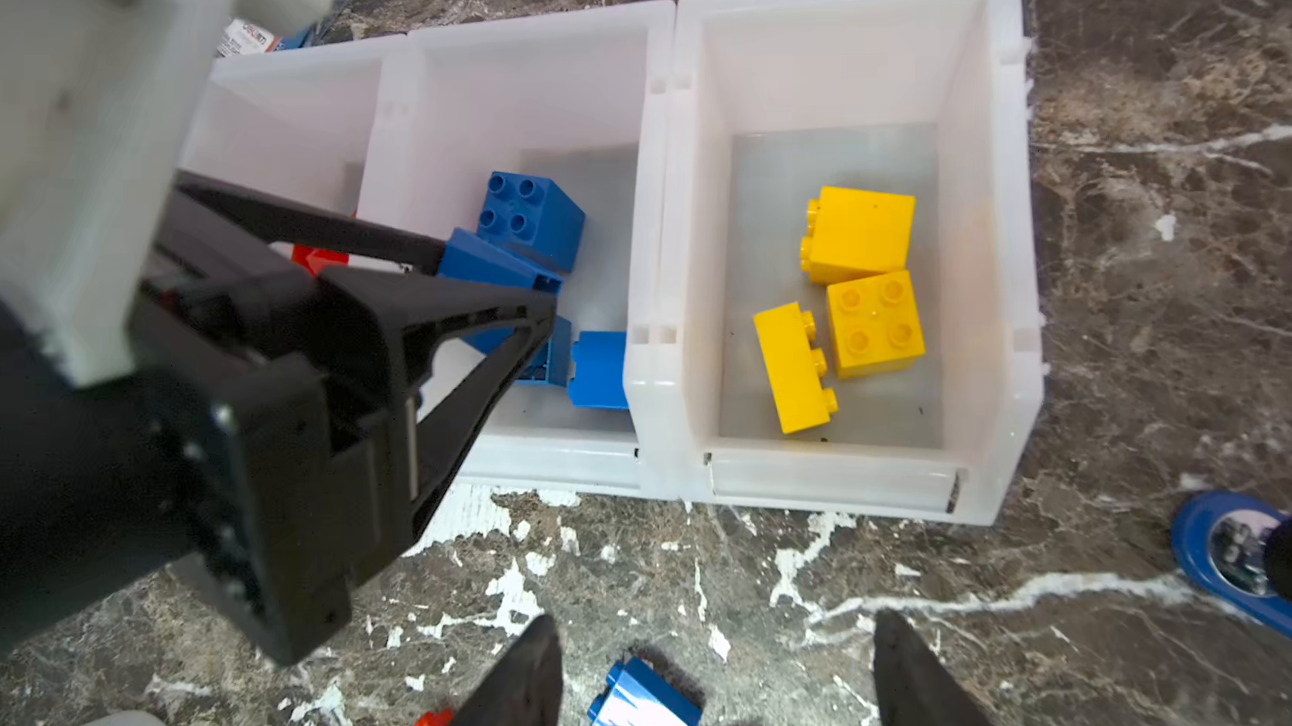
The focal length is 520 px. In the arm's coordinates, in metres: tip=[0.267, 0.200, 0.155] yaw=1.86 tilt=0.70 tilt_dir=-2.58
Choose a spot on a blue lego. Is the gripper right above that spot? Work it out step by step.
Blue lego: pixel (646, 725)
Spot straight below the gripper: (781, 533)
Offset right in the image ≈ -0.058 m
Offset up in the image ≈ -0.071 m
Image right, in the arm's axes = (cos(yaw), sin(yaw)) = (cos(1.86), sin(1.86)) = (-0.285, 0.958)
Image up, in the arm's axes = (-sin(yaw), cos(yaw)) = (-0.958, -0.285)
Move = offset right * image right + offset up * image up = -0.058 * (-0.285, 0.958) + (-0.071) * (-0.958, -0.285) = (0.085, -0.035) m
New position = tip + move = (0.267, 0.200) + (0.085, -0.035) = (0.352, 0.165) m
Distance to move = sqrt(0.085^2 + (-0.035)^2) = 0.092 m
Lined up (within 0.02 m)? 0.092 >= 0.02, so no
